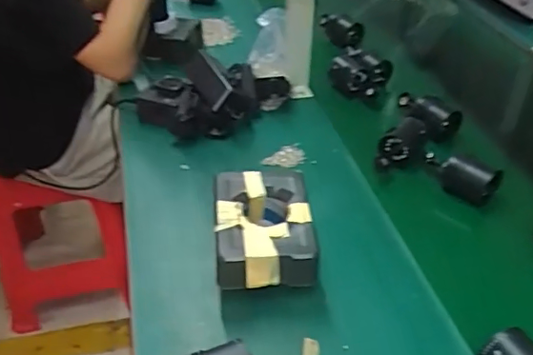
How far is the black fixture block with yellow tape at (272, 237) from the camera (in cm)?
63.8
